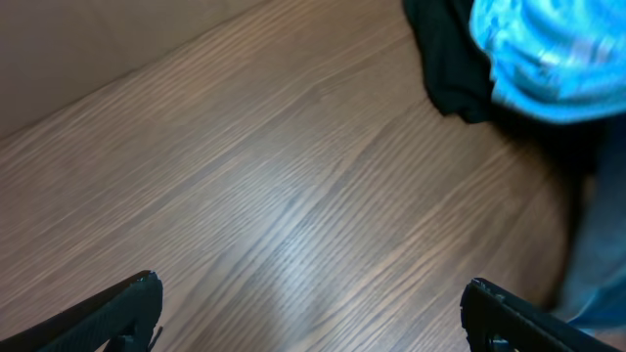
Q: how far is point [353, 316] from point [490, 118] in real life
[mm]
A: The distance is about 328 millimeters.
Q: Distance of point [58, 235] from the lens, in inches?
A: The depth is 12.9 inches.
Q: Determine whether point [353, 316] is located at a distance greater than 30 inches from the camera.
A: nope
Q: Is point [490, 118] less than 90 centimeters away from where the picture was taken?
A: yep
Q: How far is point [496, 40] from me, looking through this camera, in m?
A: About 0.413 meters.
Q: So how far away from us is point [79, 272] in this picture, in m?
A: The camera is 0.319 meters from point [79, 272].
